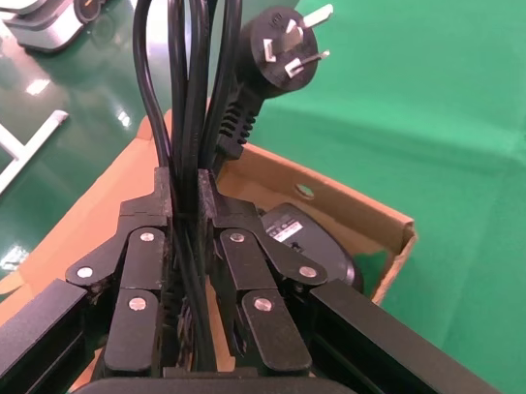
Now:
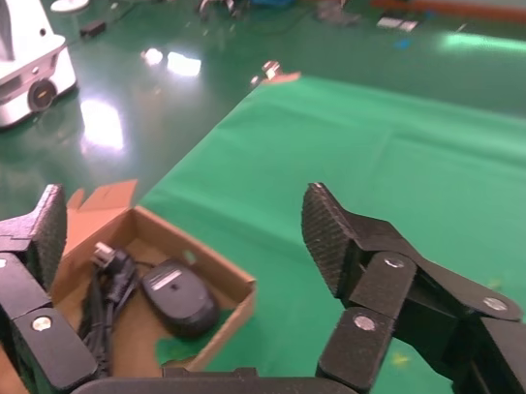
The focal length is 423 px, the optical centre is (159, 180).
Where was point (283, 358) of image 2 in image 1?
[465, 316]
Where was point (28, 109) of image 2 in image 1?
[78, 23]
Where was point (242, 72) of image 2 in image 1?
out of view
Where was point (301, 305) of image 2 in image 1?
[481, 236]
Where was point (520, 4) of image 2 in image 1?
out of view
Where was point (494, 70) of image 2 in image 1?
out of view
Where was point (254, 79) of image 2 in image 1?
out of view
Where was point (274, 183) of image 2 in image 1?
[406, 60]
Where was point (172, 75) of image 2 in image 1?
out of view
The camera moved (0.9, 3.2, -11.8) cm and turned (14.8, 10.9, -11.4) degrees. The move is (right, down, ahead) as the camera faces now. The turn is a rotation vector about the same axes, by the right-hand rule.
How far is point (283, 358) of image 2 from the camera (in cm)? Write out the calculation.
Match in image 1: (465, 316)
Lens distortion: small
Without the rotation = (465, 316) rotated by (-14.8, -10.9, 11.4) degrees = (345, 481)
Shift in y = 481 - 358 = 123 px
Pixels from centre = 481 - 180 = 301 px
Depth = (focal length · move down - pixels from centre · move ahead) / shift = (423 · 3.2 - 301 · (-11.8)) / 123 = (1353.6 - (-3551.8)) / 123 = 4905.4 / 123 = 39.9 cm
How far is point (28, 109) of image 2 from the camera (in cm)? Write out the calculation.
Match in image 1: (78, 23)
Lens distortion: small
Without the rotation = (78, 23) rotated by (-14.8, -10.9, 11.4) degrees = (21, 114)
Shift in x = 21 - 28 = -7 px, too small to triangulate
Depth ≈ 221.9 cm
